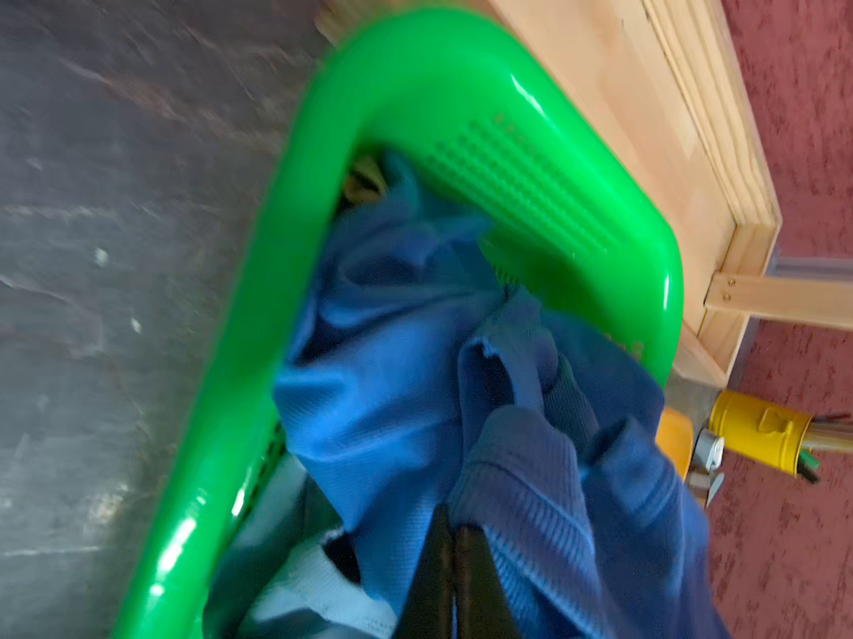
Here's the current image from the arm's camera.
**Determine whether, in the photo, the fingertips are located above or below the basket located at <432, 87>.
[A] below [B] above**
[A]

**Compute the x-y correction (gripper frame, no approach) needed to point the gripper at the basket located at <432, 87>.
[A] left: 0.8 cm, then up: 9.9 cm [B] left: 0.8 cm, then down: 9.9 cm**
[A]

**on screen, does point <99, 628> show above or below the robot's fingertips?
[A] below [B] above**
[A]

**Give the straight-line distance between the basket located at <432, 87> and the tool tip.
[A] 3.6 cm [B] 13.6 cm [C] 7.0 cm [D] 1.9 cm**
[B]

